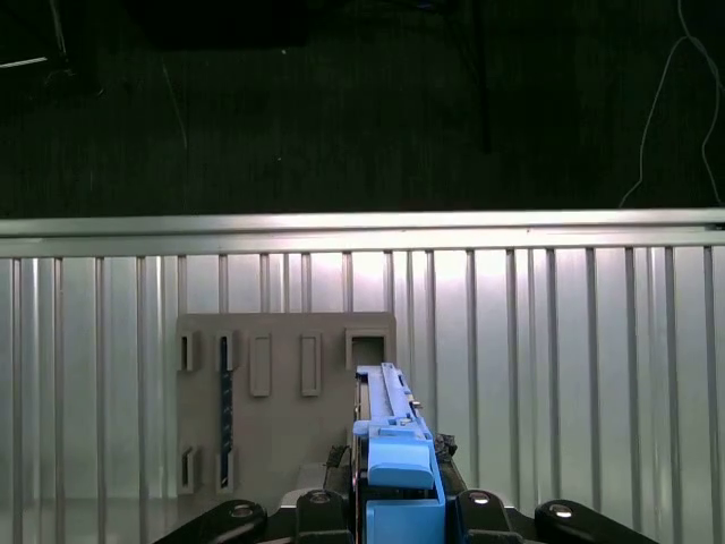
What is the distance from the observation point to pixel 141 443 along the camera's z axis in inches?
16.71

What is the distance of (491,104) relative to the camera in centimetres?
125.0

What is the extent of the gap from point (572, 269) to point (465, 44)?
1.04 meters

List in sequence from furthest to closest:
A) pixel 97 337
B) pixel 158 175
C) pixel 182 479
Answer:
pixel 158 175 → pixel 97 337 → pixel 182 479

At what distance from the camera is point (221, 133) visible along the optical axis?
1232 mm

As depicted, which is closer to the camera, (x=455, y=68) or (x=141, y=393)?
(x=141, y=393)

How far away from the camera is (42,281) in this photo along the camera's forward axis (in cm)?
42.4

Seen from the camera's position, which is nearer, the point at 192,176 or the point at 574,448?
the point at 574,448

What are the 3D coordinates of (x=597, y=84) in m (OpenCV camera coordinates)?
(0.669, -0.549, 1.265)

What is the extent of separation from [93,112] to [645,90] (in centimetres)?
155.7

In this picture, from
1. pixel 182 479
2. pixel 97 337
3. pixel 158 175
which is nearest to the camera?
pixel 182 479

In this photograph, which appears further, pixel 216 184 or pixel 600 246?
pixel 216 184

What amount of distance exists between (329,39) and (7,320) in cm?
111.0

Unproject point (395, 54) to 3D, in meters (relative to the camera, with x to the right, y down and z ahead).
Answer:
(0.093, -0.621, 1.247)

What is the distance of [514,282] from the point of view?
1.431 feet

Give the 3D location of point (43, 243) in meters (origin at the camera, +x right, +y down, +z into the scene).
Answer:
(-0.305, -0.032, 0.424)

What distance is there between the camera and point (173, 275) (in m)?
0.43

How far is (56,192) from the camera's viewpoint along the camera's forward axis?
1.22 meters

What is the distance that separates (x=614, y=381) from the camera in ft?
1.43

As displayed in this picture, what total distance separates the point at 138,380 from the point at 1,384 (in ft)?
0.43

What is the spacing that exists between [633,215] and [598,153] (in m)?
0.96

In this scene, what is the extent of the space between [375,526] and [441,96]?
1286 millimetres

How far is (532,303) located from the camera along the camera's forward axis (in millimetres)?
436
